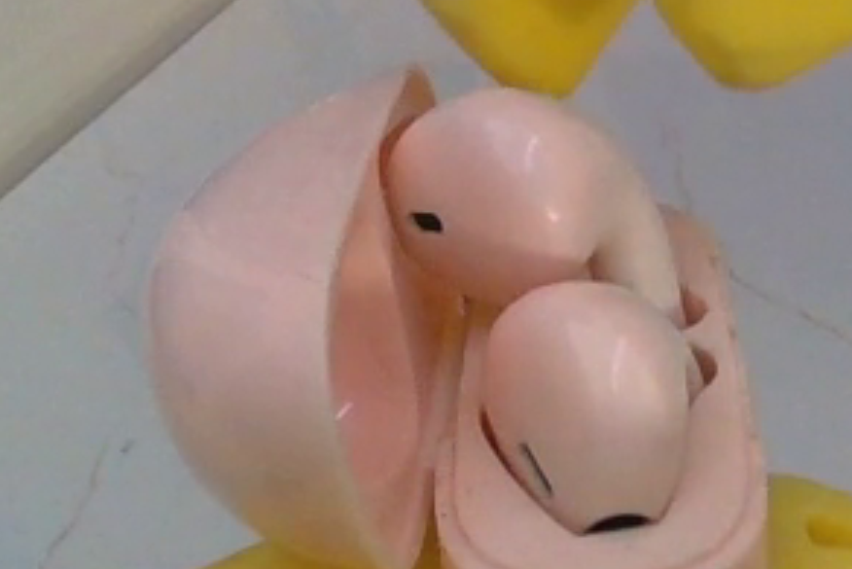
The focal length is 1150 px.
the pink earbud at (582, 372) aperture needed: 12 millimetres
Euclidean the pink charging case at (316, 372)–the pink earbud at (582, 372): 15 millimetres
depth at the pink charging case at (316, 372): 60 millimetres
